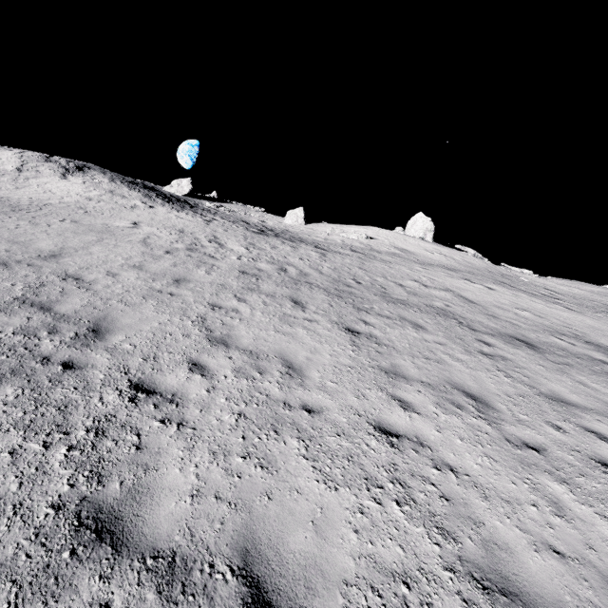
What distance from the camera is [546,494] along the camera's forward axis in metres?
4.51

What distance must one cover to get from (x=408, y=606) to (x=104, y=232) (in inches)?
667

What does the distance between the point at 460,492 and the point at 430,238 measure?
116 feet

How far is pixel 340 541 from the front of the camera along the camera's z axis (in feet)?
10.8

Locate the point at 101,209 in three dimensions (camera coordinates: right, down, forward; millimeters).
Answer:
(-13240, -6170, 19844)

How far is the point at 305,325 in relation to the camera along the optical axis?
8.83 m

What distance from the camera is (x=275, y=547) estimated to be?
10.2 feet

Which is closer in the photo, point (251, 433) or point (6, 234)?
point (251, 433)

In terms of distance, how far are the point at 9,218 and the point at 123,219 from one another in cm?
569

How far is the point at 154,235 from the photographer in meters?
16.2

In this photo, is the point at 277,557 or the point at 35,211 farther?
the point at 35,211

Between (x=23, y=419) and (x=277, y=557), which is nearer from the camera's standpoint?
(x=277, y=557)

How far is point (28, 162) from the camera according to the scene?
25547mm

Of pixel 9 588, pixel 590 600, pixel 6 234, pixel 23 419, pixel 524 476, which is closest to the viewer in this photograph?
pixel 9 588

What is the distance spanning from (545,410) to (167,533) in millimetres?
7700

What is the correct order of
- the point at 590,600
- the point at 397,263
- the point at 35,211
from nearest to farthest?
the point at 590,600 → the point at 35,211 → the point at 397,263

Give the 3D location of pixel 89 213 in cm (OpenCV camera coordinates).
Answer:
(-1272, -539, 1805)

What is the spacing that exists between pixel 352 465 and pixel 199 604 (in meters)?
2.36

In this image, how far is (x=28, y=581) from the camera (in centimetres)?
248

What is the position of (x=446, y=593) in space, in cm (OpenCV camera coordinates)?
(142, 288, 303)

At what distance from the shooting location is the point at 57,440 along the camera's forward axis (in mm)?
3758

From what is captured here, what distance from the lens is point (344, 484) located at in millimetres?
3990

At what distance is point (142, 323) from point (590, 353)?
14.6 metres
